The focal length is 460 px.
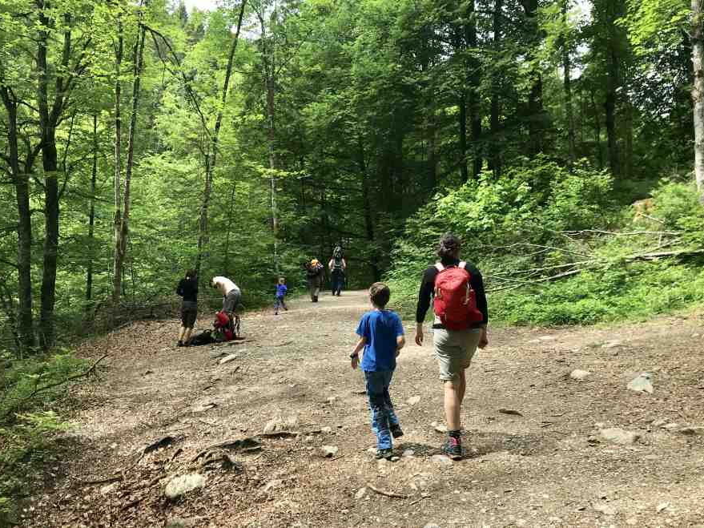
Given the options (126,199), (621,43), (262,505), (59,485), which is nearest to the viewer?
(262,505)

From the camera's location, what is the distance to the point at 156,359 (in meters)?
9.68

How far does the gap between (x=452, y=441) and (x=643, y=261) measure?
851 cm

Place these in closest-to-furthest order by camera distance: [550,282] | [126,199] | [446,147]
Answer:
1. [550,282]
2. [126,199]
3. [446,147]

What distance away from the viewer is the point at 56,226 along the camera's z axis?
553 inches

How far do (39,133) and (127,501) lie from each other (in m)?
14.0

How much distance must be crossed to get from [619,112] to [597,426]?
975 inches

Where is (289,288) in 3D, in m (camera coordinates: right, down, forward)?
(-2.74, 1.06, 20.30)

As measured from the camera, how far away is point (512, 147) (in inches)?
802

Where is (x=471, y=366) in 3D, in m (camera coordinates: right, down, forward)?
(1.85, 1.59, 7.04)

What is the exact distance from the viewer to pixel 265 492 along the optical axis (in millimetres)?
3919

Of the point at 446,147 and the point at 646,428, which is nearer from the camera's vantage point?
the point at 646,428

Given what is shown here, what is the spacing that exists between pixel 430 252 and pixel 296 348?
7.62m

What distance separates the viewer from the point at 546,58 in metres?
17.0

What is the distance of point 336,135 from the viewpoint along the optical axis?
25.4 meters

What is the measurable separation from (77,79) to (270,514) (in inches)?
560

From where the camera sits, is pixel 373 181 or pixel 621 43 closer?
pixel 621 43

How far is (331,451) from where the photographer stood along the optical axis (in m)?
4.51

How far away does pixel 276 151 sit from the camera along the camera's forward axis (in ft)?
78.2

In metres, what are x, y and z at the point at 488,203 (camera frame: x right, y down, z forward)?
(4.16, -1.84, 13.74)

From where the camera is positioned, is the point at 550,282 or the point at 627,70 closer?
the point at 550,282

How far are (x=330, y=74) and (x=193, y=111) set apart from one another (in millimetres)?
9849

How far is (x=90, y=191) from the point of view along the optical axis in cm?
1603
